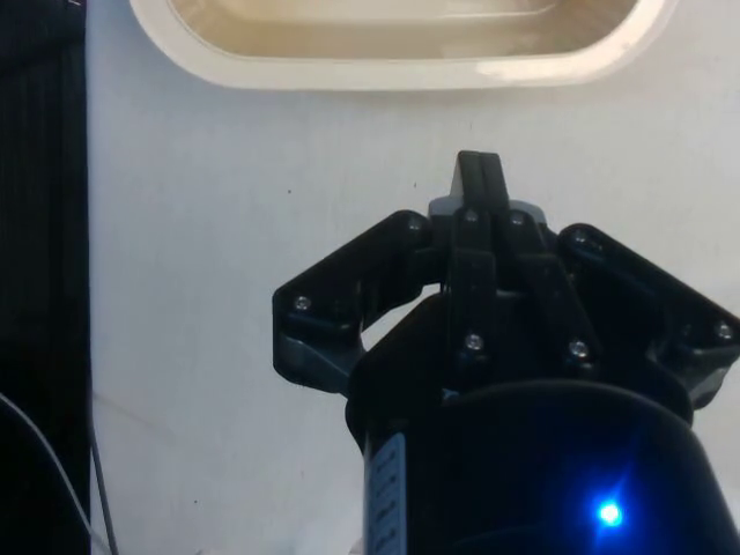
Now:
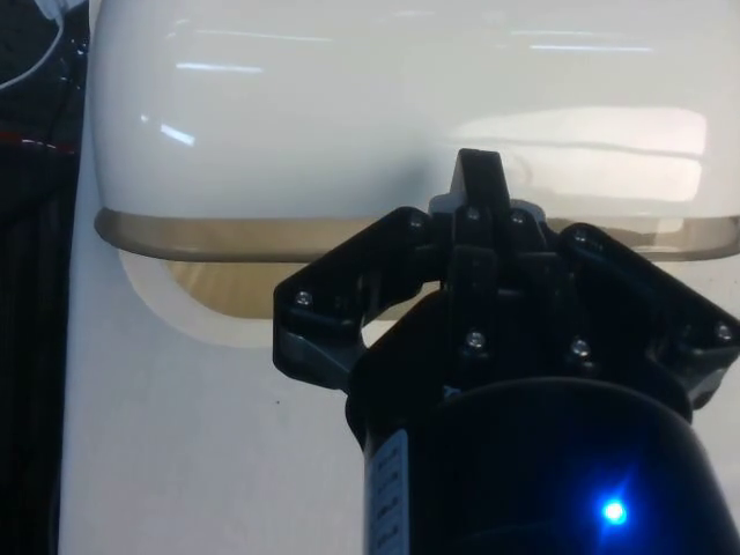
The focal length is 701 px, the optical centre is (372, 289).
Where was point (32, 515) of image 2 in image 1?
[74, 367]
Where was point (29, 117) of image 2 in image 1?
out of view
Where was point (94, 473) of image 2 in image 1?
[119, 261]
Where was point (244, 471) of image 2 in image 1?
[259, 261]
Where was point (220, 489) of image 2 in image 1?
[237, 279]
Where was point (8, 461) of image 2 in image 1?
[49, 316]
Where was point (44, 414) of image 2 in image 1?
[80, 269]
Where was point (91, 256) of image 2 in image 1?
[103, 34]
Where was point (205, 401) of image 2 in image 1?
[219, 189]
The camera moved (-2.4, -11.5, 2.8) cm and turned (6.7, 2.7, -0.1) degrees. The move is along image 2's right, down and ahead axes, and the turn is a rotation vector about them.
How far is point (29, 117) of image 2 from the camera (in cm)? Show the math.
In image 1: out of view, so can't triangulate
Estimated depth ≈ 125.8 cm
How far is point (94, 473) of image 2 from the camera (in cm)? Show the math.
In image 1: (119, 261)
Lens distortion: small
Corrected for the turn = (119, 261) rotated by (-6.7, -2.7, 0.1) degrees = (80, 343)
Shift in y = 343 − 473 = -130 px
Pixels from centre = 343 − 289 = 54 px
Depth = (focal length × move down − pixels from centre × move ahead) ÷ shift = (701 × (-11.5) − 54 × 2.8) ÷ (-130) = (-8061.5 − 151.2) ÷ (-130) = -8212.7 ÷ (-130) = 63.2 cm
